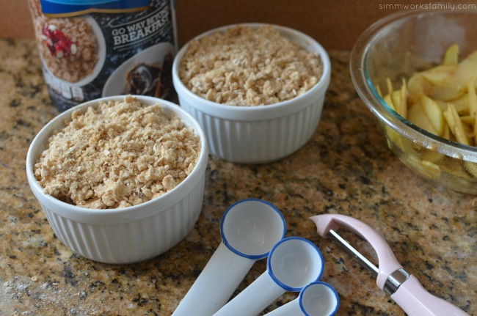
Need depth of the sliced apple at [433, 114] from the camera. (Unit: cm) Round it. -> 54 cm
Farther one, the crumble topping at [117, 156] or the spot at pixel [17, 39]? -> the spot at pixel [17, 39]
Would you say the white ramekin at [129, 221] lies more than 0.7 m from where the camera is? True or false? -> false
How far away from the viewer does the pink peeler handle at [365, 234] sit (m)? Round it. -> 0.48 m
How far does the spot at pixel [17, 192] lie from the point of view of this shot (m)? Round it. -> 0.53 m
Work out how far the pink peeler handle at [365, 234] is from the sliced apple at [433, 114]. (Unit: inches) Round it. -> 4 in
